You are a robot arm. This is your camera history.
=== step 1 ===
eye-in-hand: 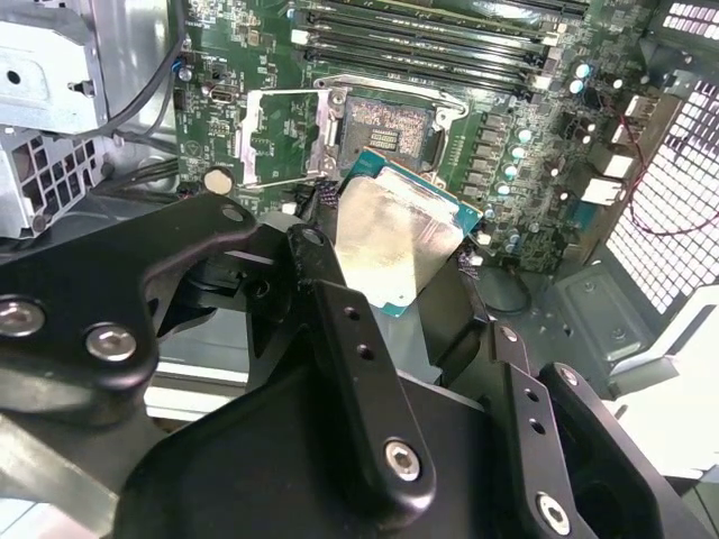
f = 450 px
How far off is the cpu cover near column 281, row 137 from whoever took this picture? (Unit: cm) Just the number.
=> 30.8
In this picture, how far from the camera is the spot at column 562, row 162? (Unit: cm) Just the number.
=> 31.0
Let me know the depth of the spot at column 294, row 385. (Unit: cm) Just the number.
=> 7.5
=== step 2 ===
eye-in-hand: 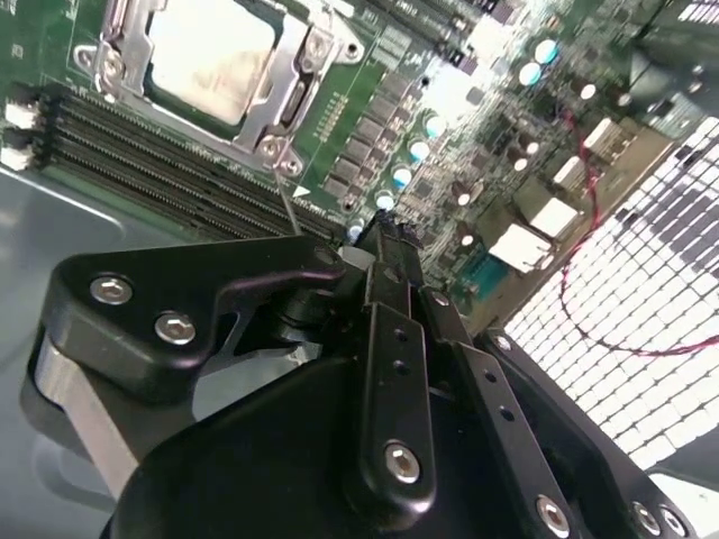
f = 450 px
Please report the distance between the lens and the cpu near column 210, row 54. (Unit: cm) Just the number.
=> 17.2
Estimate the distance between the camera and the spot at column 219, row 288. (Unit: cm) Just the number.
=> 8.3
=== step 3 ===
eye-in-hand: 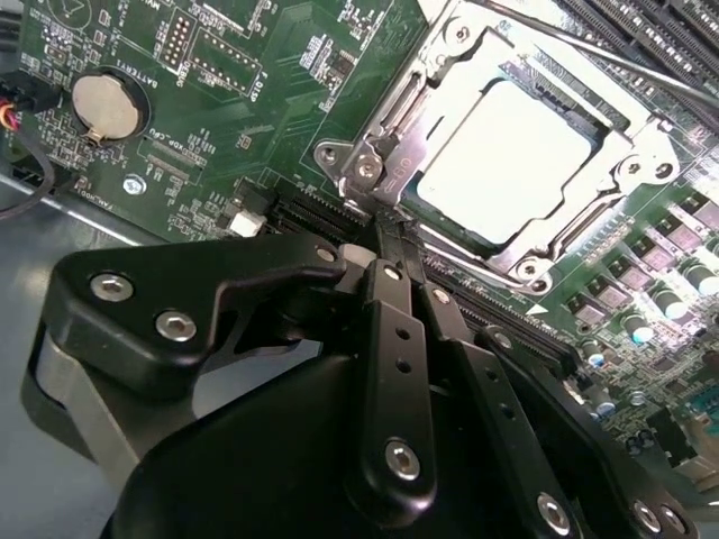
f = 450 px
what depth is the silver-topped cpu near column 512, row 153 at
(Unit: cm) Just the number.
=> 13.5
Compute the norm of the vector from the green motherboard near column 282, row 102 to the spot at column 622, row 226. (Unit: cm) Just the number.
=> 12.3
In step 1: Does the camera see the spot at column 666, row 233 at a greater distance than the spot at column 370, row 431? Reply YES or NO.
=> YES
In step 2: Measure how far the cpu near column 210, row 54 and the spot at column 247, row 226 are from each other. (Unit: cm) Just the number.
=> 7.9
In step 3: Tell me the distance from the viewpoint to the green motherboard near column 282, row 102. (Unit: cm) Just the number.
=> 13.8
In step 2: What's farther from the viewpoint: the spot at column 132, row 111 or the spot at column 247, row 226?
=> spot at column 247, row 226
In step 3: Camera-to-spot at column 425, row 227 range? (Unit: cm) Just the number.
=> 15.5
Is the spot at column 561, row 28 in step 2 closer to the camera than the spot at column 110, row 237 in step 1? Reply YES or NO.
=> NO
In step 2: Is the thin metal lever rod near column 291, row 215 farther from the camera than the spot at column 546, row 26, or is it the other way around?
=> thin metal lever rod near column 291, row 215
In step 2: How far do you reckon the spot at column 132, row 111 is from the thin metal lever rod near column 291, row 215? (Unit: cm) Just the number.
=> 8.1
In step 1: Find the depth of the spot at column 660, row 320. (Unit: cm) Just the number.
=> 24.9
